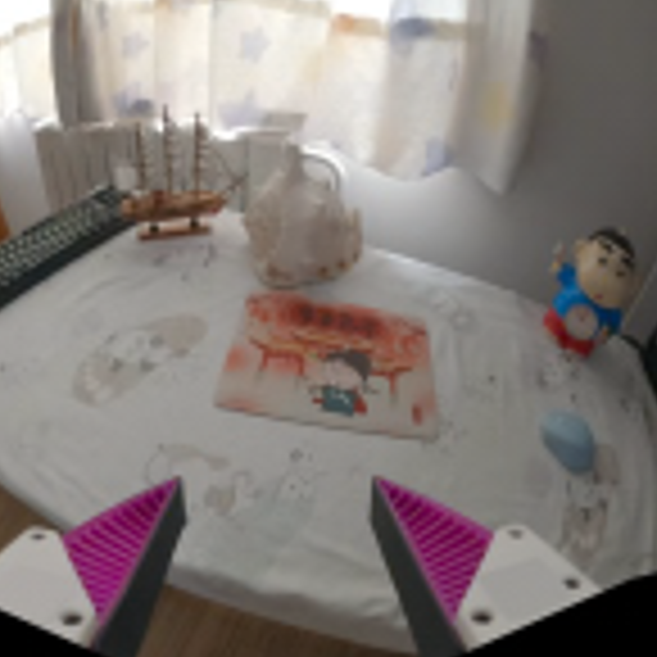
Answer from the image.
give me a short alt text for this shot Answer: Gripper facing ornaments and a mouse pad
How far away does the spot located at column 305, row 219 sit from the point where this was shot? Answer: Around 20.9 inches.
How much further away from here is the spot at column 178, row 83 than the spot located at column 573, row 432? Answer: Around 11.0 inches.
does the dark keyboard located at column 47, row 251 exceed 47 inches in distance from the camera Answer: No.
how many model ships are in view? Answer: just one
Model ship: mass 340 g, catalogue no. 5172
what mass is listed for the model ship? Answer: The model ship's mass is listed as 340 g.
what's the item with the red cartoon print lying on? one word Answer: tablecloth
